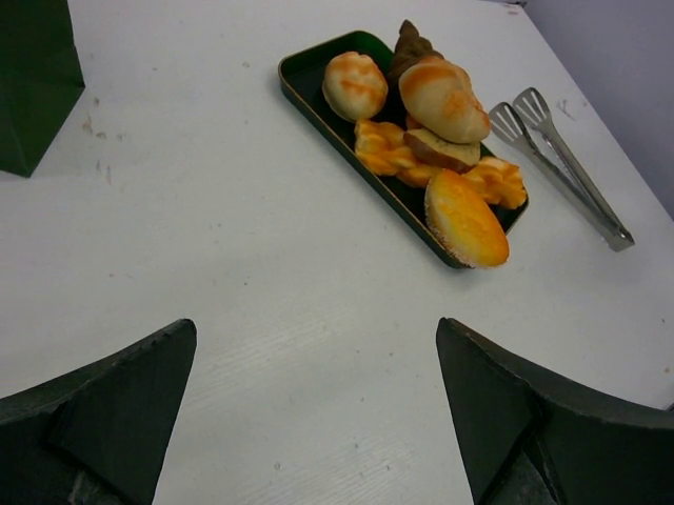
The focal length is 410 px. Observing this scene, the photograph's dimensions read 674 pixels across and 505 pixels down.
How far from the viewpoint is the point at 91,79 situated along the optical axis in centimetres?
37.4

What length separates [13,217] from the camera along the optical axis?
0.30 m

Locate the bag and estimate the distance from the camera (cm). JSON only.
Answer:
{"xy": [37, 84], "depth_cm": 29.3}

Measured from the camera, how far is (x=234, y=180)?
387 mm

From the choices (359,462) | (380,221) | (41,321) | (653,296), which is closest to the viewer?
(41,321)

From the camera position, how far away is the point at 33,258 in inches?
11.59

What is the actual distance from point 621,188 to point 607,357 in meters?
0.32

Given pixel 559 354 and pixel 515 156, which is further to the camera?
pixel 515 156

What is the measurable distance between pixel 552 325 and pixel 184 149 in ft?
1.43

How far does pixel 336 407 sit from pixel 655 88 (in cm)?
77.0

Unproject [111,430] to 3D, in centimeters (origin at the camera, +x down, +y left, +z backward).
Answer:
(3.9, 5.2, -9.0)

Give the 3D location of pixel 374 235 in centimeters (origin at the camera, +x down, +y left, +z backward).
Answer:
(-2.1, -3.2, -42.5)

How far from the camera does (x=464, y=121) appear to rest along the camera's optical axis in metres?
0.42

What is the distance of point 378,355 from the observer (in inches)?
14.55

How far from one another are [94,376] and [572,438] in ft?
0.31

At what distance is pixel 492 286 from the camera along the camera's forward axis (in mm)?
459

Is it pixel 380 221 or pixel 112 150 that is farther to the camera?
pixel 380 221

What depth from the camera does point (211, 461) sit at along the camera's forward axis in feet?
0.93
